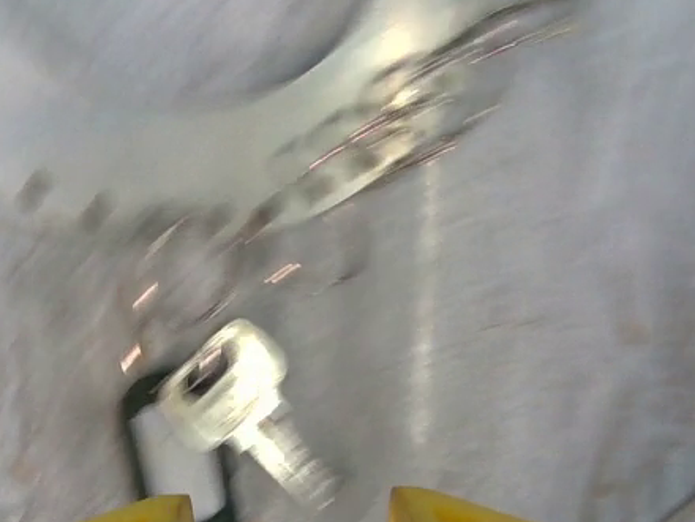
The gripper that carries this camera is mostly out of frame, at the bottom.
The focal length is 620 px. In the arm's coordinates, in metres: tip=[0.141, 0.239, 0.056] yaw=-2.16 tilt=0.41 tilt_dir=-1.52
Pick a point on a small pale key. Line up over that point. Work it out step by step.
Small pale key: at (245, 405)
Where the gripper would land: (222, 410)
Offset right in the image: about 0.005 m
Offset up in the image: about 0.000 m
Image right, in the arm's axes = (cos(yaw), sin(yaw)) = (cos(-2.16), sin(-2.16)) = (-0.556, -0.831)
Image up, in the arm's axes = (-sin(yaw), cos(yaw)) = (0.831, -0.556)
Move = offset right * image right + offset up * image up = 0.005 * (-0.556, -0.831) + 0.000 * (0.831, -0.556) = (-0.003, -0.004) m
Target = tip + move = (0.141, 0.239) + (-0.003, -0.004) = (0.138, 0.235) m
Length of the move = sqrt((-0.003)^2 + (-0.004)^2) = 0.005 m
Lined up to begin with (within 0.02 m)? 0.005 < 0.02, so yes
